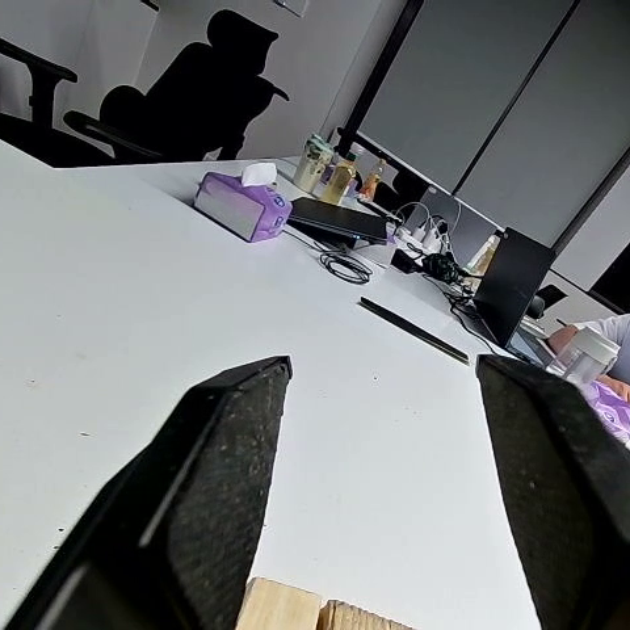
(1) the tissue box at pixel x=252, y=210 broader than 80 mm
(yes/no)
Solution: No
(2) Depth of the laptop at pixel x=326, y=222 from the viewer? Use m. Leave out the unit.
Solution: 0.775
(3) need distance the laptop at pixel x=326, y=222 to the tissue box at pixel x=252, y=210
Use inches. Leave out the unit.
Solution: 10.0
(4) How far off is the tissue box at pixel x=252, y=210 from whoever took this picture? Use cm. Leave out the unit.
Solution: 53.8
